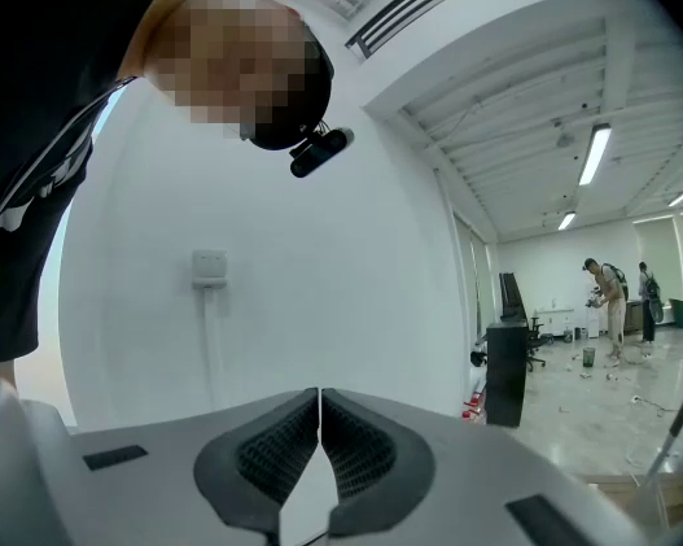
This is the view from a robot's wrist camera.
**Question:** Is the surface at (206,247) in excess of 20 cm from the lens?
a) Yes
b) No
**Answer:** a)

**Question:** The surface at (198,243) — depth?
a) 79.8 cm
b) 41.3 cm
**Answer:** b)

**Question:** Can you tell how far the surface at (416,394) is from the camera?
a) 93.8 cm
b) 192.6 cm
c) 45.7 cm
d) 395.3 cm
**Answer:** a)

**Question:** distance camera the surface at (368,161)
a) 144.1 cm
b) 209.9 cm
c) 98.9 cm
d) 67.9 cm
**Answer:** c)

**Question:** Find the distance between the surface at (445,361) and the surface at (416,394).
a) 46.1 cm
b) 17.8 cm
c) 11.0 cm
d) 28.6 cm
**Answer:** a)

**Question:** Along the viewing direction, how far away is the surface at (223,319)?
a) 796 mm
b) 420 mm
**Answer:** b)

